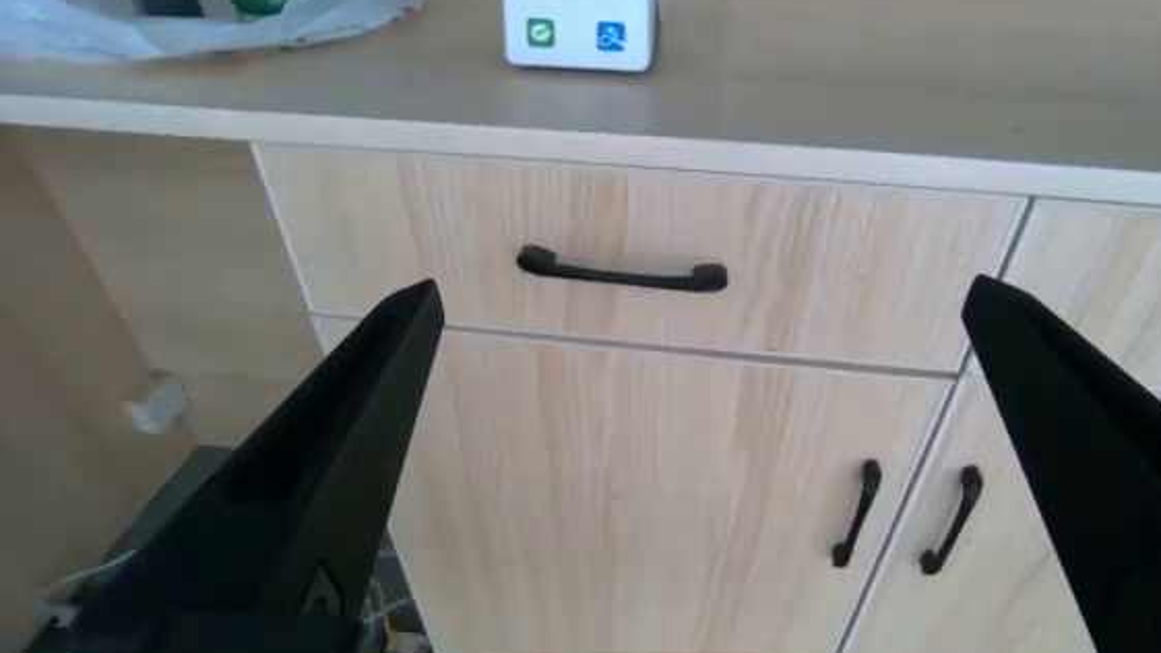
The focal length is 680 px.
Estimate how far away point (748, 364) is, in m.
0.45
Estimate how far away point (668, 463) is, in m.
0.52
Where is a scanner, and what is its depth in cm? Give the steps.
Position in the image: (583, 13)
Edge pixels: (505, 14), (657, 14)
Apparent span = 657 - 505 = 152 px
Physical span: about 9.2 cm
Distance = focal length * physical span / apparent span = 680 * 9.2 / 152 = 41.2 cm
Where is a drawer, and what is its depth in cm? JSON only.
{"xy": [620, 273], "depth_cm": 39.8}
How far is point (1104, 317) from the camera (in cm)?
41.1
